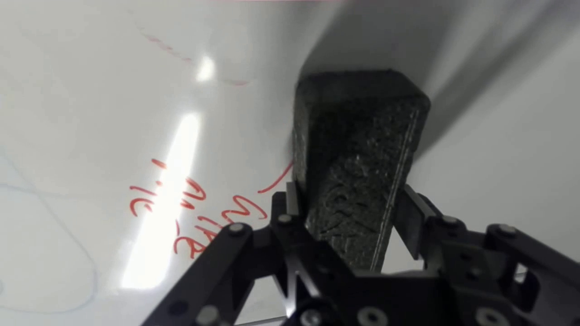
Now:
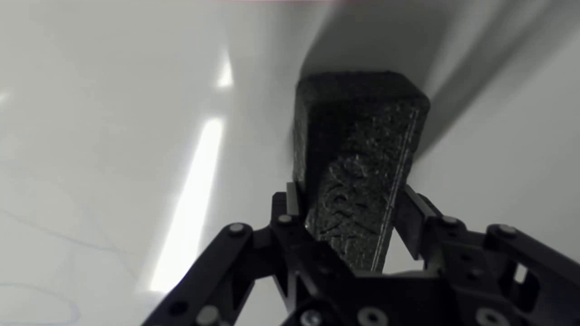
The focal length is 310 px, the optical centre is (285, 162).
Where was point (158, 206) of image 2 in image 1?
[82, 127]
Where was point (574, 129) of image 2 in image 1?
out of view
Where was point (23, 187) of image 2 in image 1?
out of view
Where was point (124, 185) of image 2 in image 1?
[30, 91]
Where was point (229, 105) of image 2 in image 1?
out of view
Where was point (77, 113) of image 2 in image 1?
out of view
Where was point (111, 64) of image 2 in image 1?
out of view
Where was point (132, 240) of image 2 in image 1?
[52, 178]
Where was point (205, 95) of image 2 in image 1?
out of view
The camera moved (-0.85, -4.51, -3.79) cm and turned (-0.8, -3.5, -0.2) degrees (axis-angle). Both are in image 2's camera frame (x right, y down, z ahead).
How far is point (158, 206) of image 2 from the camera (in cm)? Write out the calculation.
Match in image 1: (82, 127)
Lens distortion: small
Corrected for the turn = (82, 127) rotated by (0.8, 3.5, 0.2) degrees = (108, 123)
Disparity in y = 123 - 206 = -83 px
Pixels from centre = 123 - 162 = -39 px
Depth = (focal length × move down - pixels from centre × move ahead) / disparity = (310 × (-4.51) - (-39) × (-3.79)) / (-83) = (-1398.1 - 147.81) / (-83) = -1545.91 / (-83) = 18.6 cm
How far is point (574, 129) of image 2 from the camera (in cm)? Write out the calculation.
Match in image 1: out of view, so can't triangulate
Depth ≈ 16.9 cm
